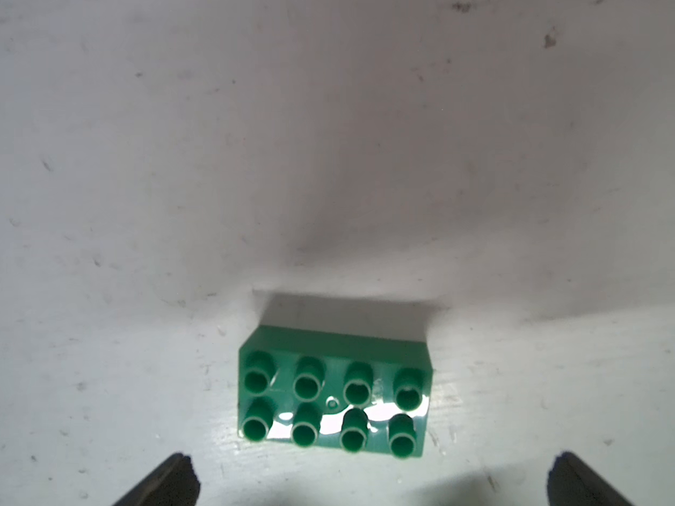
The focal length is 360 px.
what is distance of point (41, 80) to the camera
[A] 13cm
[B] 9cm
[C] 19cm
A
I need to know: is point (302, 486) nearer the camera than point (582, 281) is?
[A] No
[B] Yes
A
Compared to point (302, 350), how much farther from the lens is point (423, 501)?
[A] 1cm
[B] 2cm
B
